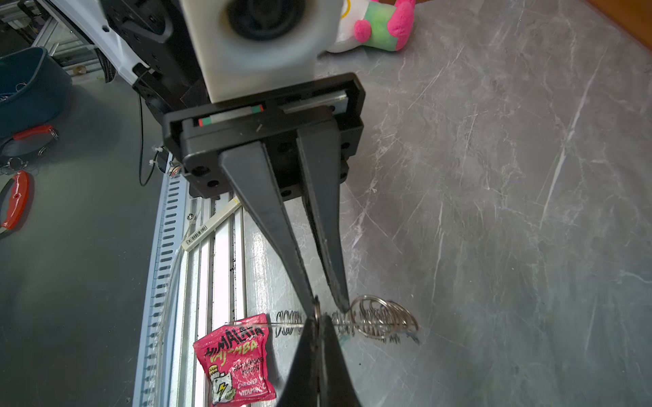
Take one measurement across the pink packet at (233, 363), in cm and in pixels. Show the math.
Physical size ≈ 7.1 cm
Endpoints: (203, 370), (265, 357)
Size in the image = √((265 − 203)² + (370 − 357)²) = 63 px
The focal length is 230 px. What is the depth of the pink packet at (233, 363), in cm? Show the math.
Depth = focal length × physical size ÷ size in the image = 230 × 7.1 ÷ 63 = 25.9 cm
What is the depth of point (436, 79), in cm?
40.7
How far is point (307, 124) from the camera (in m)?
0.10
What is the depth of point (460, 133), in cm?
35.4
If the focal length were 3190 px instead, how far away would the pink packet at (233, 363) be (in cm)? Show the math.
Depth = focal length × physical size ÷ size in the image = 3190 × 7.1 ÷ 63 = 359.5 cm
